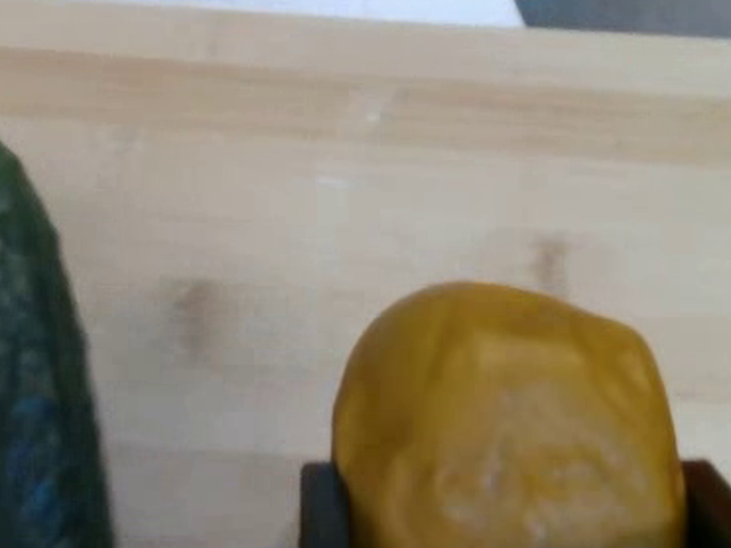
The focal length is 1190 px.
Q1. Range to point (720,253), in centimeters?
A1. 33.4

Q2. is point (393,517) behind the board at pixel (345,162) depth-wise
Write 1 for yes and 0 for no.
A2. 0

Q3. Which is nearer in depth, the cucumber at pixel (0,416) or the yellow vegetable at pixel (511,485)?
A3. yellow vegetable

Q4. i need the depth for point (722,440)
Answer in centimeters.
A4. 30.9

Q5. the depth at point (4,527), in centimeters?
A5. 25.0

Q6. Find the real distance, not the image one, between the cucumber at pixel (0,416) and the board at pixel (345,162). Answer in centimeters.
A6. 12.7

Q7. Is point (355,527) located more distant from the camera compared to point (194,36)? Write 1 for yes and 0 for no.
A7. 0

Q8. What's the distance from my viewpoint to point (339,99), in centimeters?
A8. 35.0

